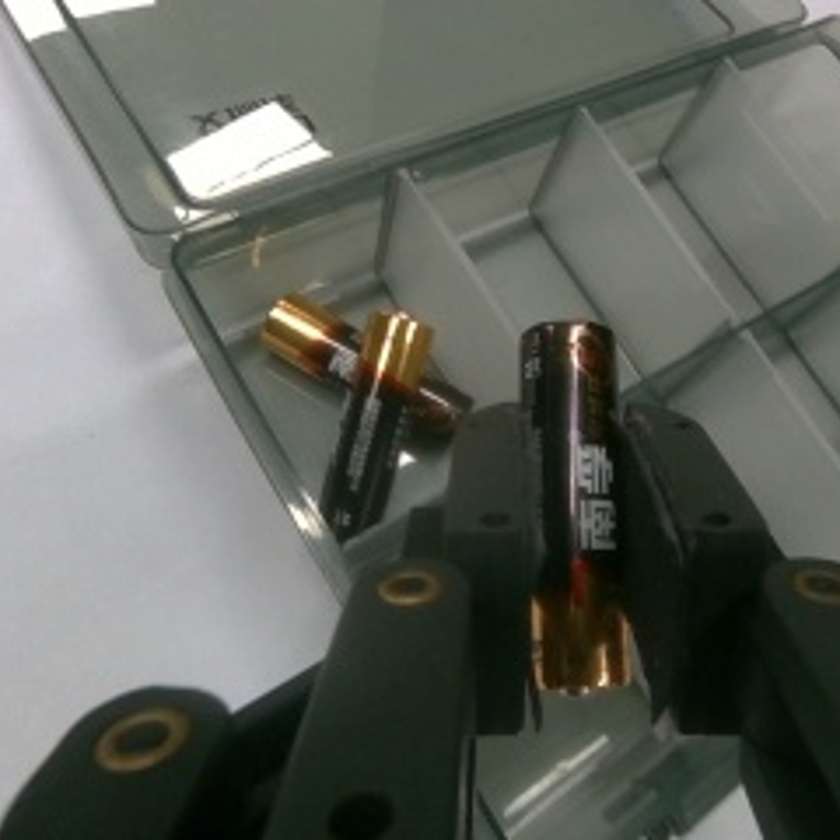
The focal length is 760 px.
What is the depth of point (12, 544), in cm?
15.1
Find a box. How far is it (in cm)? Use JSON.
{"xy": [666, 169], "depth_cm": 22.7}
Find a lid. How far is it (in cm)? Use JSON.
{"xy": [236, 99], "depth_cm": 20.1}
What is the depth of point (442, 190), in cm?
20.3
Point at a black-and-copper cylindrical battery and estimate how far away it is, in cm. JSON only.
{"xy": [568, 383], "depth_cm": 10.7}
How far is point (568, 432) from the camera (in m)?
0.104
